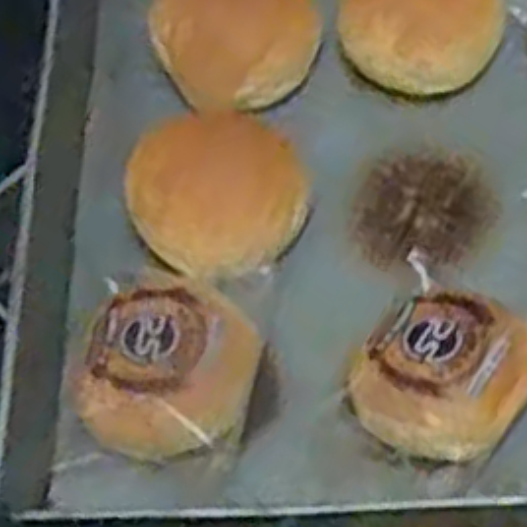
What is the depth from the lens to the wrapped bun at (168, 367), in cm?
60.4
